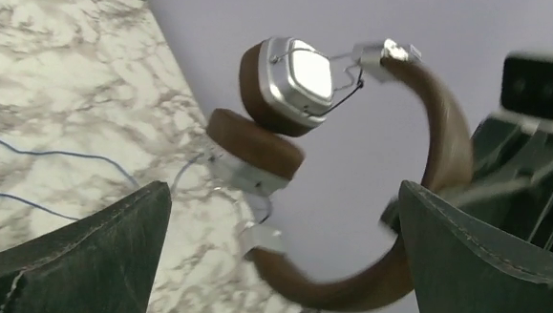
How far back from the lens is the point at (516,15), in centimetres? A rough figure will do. Looks like 63 cm.
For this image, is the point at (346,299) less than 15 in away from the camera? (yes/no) Yes
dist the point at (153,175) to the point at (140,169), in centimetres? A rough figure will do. I get 2 cm.
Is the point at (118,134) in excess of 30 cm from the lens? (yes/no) Yes
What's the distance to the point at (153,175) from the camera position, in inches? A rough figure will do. Roughly 26 in.
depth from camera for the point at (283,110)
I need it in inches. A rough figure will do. Maybe 10 in.
